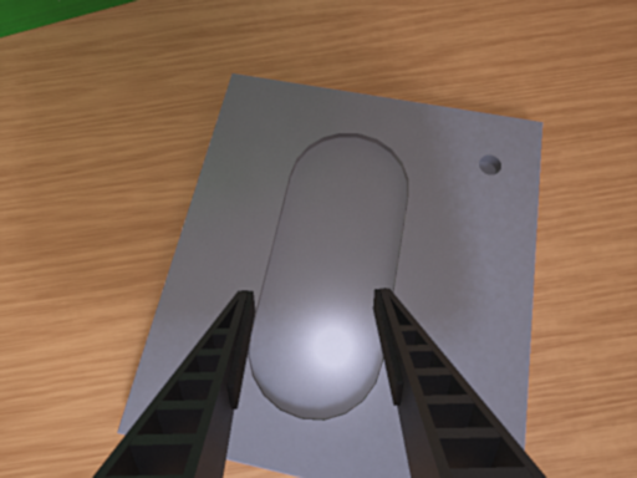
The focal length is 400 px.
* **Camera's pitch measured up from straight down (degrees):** 17
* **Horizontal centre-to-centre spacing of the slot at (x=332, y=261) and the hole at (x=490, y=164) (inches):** 2.7
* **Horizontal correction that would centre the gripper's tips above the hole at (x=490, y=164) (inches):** 3.3
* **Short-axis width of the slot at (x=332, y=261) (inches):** 1.8
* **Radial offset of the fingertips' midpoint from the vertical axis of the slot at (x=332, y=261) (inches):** 0.7
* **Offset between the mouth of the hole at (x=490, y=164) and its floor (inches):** 0.2
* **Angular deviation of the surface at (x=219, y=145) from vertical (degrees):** 90
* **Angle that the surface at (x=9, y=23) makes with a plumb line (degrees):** 0
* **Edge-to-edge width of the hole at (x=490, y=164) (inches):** 0.3
